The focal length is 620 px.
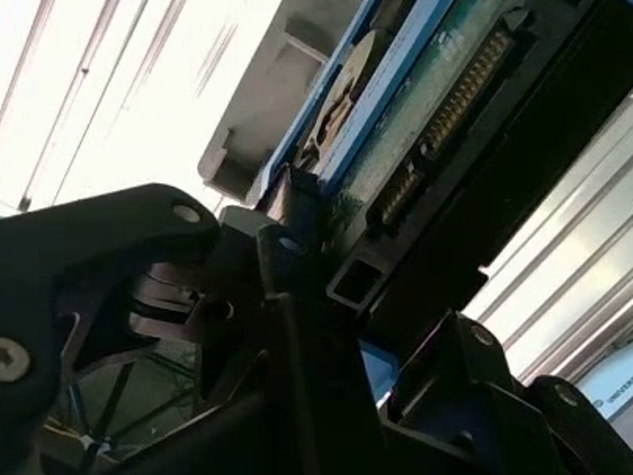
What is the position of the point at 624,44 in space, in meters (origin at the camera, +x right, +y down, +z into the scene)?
(0.050, -0.032, 0.103)

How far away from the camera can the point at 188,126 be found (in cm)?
49.5

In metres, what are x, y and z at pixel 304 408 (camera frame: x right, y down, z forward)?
(-0.001, 0.021, 0.076)

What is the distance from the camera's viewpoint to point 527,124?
0.360 ft

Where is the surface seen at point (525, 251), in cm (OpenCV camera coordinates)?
(18.2, 1.3, 54.2)

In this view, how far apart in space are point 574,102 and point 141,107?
428 millimetres

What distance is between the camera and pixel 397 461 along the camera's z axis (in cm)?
8.2

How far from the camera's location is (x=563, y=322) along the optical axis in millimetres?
575

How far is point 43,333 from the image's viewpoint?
0.073m

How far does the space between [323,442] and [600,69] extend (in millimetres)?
77

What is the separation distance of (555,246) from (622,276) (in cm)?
7.2

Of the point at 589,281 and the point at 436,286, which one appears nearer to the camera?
the point at 436,286

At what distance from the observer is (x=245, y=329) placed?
0.111m

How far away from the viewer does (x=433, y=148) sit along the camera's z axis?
0.378 feet

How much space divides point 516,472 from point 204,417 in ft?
0.142

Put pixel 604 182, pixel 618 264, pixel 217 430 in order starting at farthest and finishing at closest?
pixel 618 264 → pixel 604 182 → pixel 217 430

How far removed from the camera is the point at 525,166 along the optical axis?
112 millimetres

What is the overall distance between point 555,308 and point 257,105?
0.324 m

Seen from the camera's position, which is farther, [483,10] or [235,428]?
[483,10]

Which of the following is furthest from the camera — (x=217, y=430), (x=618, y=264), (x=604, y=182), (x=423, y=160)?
(x=618, y=264)

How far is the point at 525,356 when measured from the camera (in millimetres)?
595

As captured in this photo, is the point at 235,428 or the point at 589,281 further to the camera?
the point at 589,281
